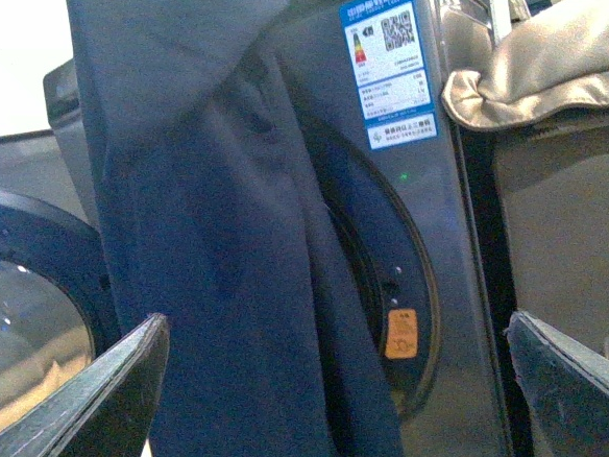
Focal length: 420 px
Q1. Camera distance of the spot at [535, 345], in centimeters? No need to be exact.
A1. It's roughly 9 cm from the lens.

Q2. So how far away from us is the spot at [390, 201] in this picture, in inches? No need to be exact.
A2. Estimated at 16 in.

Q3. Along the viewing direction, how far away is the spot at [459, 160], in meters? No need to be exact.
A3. 0.36 m.

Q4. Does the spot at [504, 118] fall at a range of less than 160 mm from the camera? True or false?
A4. false

